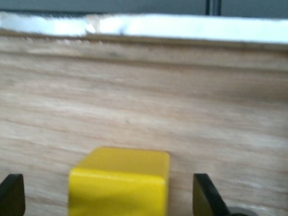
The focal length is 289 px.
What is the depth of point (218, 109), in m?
0.18
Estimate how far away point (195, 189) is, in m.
0.14
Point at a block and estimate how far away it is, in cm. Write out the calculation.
Location: (118, 205)
Endpoints: (68, 202), (167, 205)
Apparent size = √((167 - 68)² + (205 - 202)²) = 99 px
True size ≈ 4.8 cm
Distance = focal length × true size / apparent size = 289 × 4.8 / 99 = 14.0 cm
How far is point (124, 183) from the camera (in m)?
0.14
